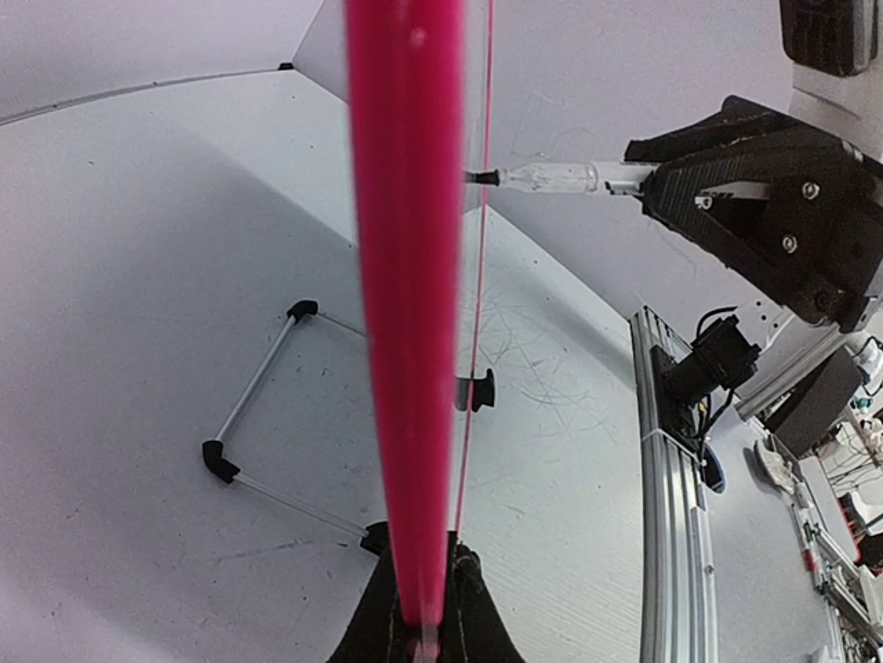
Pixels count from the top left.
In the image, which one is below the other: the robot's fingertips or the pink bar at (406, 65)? The robot's fingertips
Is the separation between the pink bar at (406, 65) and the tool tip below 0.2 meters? Yes
